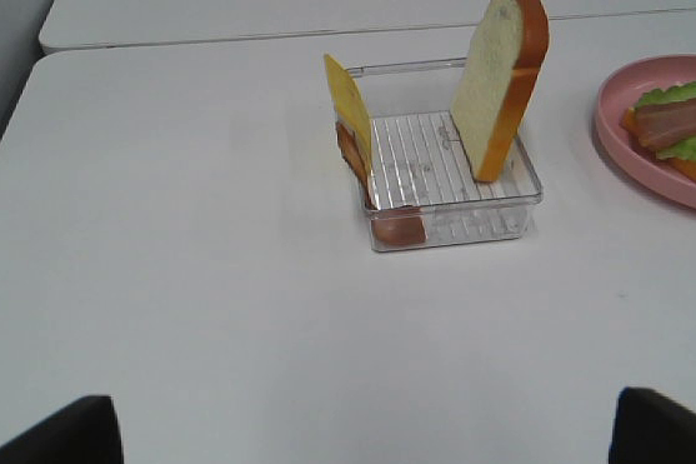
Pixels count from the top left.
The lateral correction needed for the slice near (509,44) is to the right.
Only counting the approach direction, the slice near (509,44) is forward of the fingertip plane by 392 mm.
